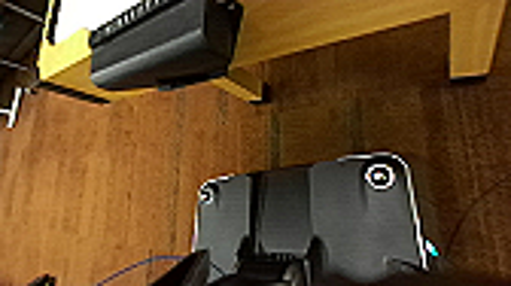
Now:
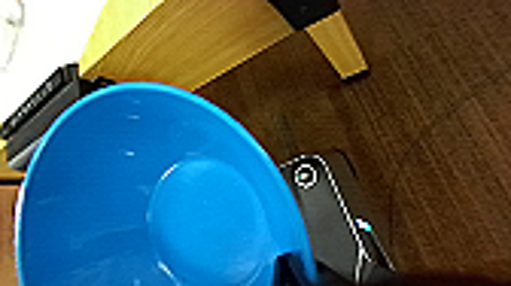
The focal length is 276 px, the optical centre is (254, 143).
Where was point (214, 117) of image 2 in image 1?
moved
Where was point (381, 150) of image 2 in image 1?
[465, 172]
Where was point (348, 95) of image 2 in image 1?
[445, 99]
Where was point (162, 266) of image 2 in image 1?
out of view
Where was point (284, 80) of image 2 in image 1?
[371, 63]
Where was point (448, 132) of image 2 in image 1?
out of view
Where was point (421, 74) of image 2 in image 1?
out of view
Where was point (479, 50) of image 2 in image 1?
out of view
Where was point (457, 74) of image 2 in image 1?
out of view
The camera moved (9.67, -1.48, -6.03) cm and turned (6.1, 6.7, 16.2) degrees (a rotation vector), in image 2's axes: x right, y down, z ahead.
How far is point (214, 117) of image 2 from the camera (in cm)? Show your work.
Same point in image 1: it moved, so can't triangulate
Estimated depth ≈ 12.5 cm
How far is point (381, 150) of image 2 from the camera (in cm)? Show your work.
Same point in image 1: (465, 172)
Lens distortion: small
Without the rotation = (465, 172) rotated by (-6.1, -6.7, -16.2) degrees = (423, 146)
Shift in x = 423 − 381 = 42 px
Pixels from centre = 423 − 254 = 169 px
Depth = (focal length × move right − pixels from centre × move ahead) / shift = (276 × 9.67 − 169 × (-6.03)) / 42 = (2668.92 − (-1019.07)) / 42 = 3687.99 / 42 = 87.8 cm
